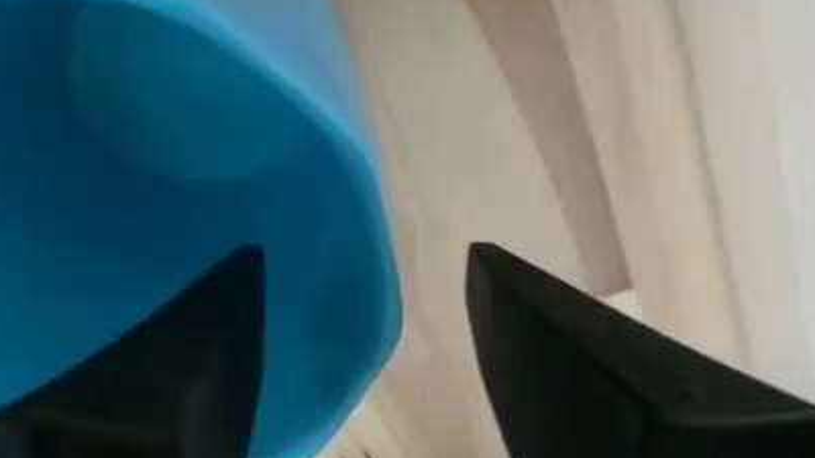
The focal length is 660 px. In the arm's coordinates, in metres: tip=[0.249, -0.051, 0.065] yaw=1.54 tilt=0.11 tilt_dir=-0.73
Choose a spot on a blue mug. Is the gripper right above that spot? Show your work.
Blue mug: pixel (60, 112)
Going straight down, the gripper lands at: (375, 267)
Error right in the picture ~ -0.074 m
Error up in the picture ~ 0.006 m
Picture right, in the arm's axes = (cos(yaw), sin(yaw)) = (cos(1.54), sin(1.54)) = (0.031, 1.000)
Picture up, in the arm's axes = (-sin(yaw), cos(yaw)) = (-1.000, 0.031)
Move = error right * picture right + error up * picture up = -0.074 * (0.031, 1.000) + 0.006 * (-1.000, 0.031) = (-0.008, -0.074) m
Goal = tip + move = (0.249, -0.051) + (-0.008, -0.074) = (0.241, -0.125) m
Distance to move = sqrt((-0.008)**2 + (-0.074)**2) = 0.074 m
Lined up (within 0.02 m)? 0.074 >= 0.02, so no
